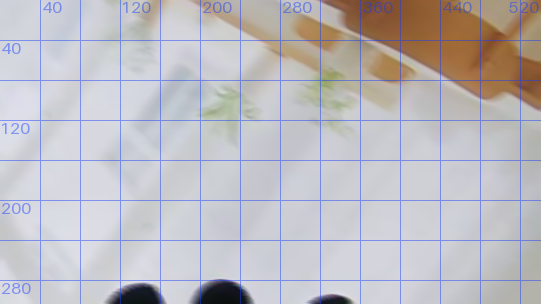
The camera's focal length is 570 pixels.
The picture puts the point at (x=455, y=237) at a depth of 48.2 centimetres.
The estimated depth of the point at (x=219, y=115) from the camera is 62.3 centimetres.
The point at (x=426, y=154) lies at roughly 51.0 centimetres from the camera.
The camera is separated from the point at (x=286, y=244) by 53.4 centimetres.
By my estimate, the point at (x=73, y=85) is 75.8 centimetres from the camera.
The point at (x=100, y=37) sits 75.8 centimetres from the camera.
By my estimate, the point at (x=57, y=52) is 77.9 centimetres from the camera.
